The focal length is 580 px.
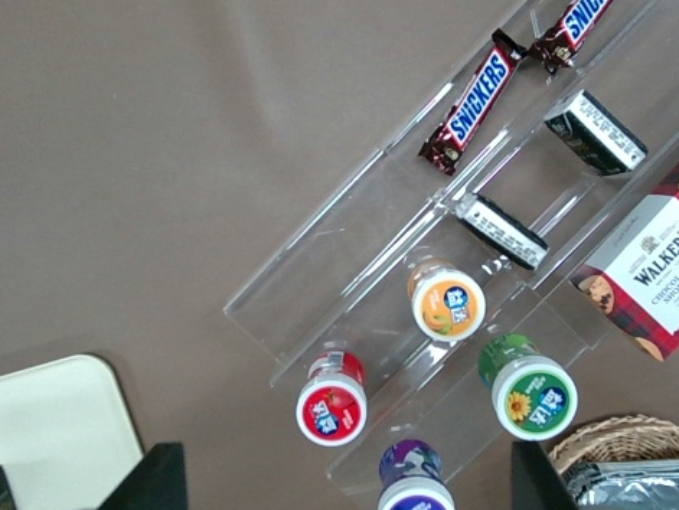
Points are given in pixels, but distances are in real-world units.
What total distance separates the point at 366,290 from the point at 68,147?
31.8 cm

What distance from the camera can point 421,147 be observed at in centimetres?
55.0

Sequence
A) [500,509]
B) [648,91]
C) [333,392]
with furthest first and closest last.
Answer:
[500,509]
[648,91]
[333,392]

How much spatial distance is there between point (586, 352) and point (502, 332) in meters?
0.12

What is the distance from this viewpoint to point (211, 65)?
56.4cm

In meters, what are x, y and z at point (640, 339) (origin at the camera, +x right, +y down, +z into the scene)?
(0.225, 0.063, 0.412)

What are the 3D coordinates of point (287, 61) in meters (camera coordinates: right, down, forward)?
(-0.050, -0.188, 0.560)

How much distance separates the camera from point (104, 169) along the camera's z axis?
578 millimetres

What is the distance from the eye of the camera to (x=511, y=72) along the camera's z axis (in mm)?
501

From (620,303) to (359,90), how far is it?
312 mm

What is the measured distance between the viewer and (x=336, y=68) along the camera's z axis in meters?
0.56

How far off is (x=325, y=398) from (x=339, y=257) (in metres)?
0.19

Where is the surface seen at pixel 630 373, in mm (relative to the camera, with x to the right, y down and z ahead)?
(306, 126, 581)

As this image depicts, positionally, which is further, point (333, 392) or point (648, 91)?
point (648, 91)

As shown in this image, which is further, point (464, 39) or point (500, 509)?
point (500, 509)

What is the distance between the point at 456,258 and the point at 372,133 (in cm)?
15.0

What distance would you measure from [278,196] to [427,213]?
0.15 metres

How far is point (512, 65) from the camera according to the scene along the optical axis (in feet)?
1.62

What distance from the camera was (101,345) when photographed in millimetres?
604

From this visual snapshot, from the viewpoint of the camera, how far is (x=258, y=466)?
612mm

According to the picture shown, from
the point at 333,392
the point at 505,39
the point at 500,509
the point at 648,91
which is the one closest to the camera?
the point at 333,392

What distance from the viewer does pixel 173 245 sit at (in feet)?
1.92

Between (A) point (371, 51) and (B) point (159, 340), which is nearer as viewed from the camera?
(A) point (371, 51)
